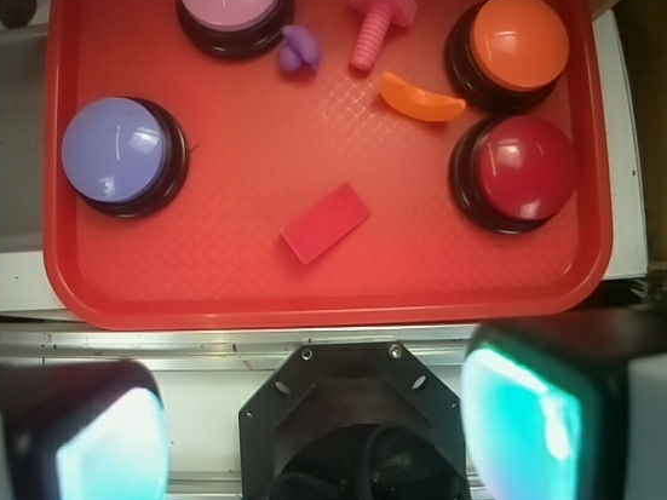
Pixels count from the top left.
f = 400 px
[request] Measure longest side of the red block.
[reply] 0.062 m.
[request] 0.047 m wide hole, the red block pass or not
Answer yes or no.
[reply] Yes.
[request] Estimate how far from the lens the orange button is.
[reply] 0.260 m.
